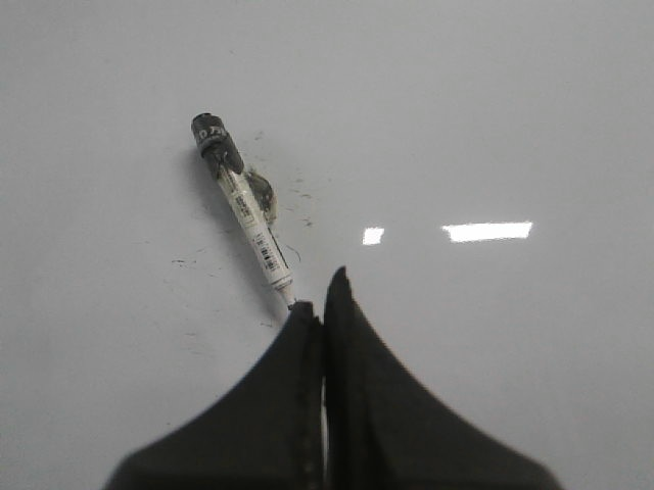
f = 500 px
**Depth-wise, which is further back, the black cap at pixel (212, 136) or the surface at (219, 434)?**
The black cap at pixel (212, 136).

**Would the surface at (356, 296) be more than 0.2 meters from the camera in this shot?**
Yes.

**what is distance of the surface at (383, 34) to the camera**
~0.340 meters.

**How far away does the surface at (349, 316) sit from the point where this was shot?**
~0.107 meters.

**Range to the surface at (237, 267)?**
~0.327 meters.

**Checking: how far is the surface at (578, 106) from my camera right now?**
~0.333 meters.

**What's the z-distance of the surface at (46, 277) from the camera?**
~0.325 meters.

